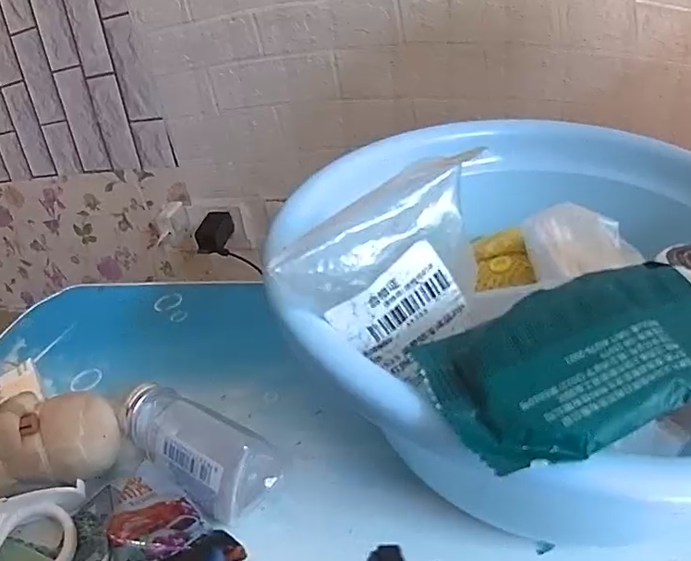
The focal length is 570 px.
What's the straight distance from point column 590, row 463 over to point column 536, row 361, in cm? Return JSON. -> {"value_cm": 2.7}
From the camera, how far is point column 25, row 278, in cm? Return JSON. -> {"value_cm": 123.2}
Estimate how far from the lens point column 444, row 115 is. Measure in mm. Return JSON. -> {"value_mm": 744}
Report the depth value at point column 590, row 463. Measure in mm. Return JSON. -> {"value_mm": 113}
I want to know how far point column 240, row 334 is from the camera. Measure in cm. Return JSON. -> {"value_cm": 33.3}
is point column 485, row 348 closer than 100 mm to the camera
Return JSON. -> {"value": false}
